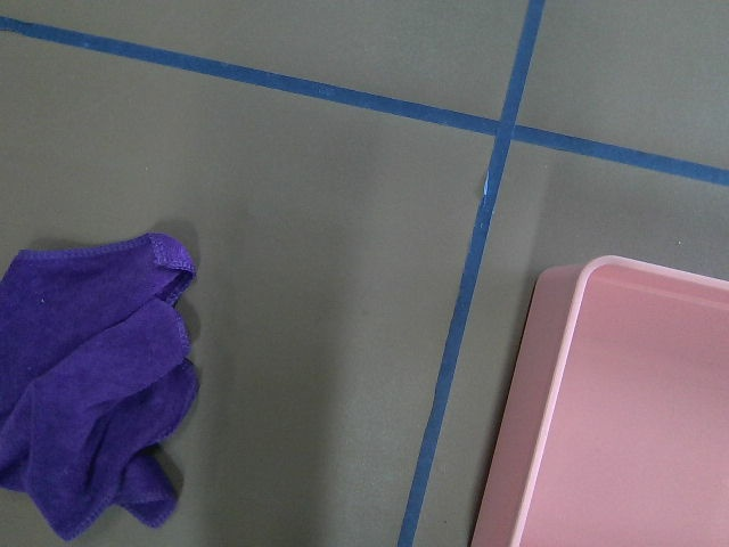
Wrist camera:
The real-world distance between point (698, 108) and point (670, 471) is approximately 236 mm.
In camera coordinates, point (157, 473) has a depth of 361 mm.
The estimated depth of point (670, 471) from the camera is 345 mm.
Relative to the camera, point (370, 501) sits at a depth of 362 mm.
